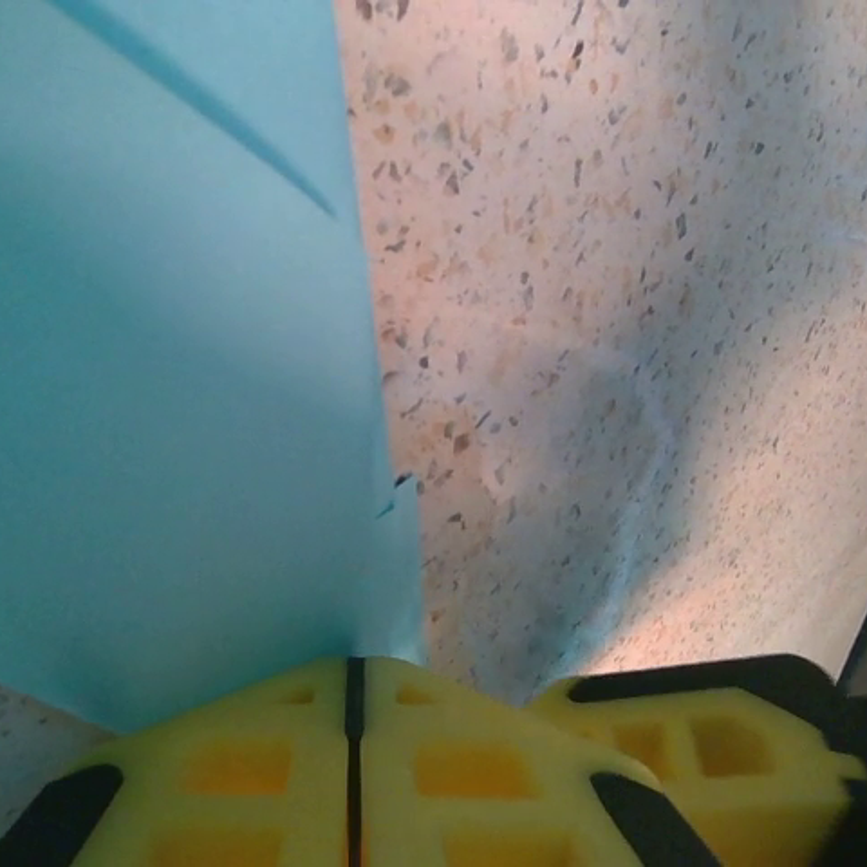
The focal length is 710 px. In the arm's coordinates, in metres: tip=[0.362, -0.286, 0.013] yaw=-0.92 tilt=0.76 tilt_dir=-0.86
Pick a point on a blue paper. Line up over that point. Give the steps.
Blue paper: at (76, 362)
Going straight down, the gripper lands at: (342, 681)
Error right in the image ≈ -0.028 m
Error up in the image ≈ 0.053 m
Image right, in the arm's axes = (cos(yaw), sin(yaw)) = (cos(-0.92), sin(-0.92)) = (0.606, -0.796)
Image up, in the arm's axes = (-sin(yaw), cos(yaw)) = (0.796, 0.606)
Move = error right * image right + error up * image up = -0.028 * (0.606, -0.796) + 0.053 * (0.796, 0.606) = (0.025, 0.054) m
Goal = tip + move = (0.362, -0.286) + (0.025, 0.054) = (0.387, -0.232) m
Distance to move = sqrt(0.025^2 + 0.054^2) = 0.060 m
Lined up before moving (within 0.02 m)? 0.060 >= 0.02, so no
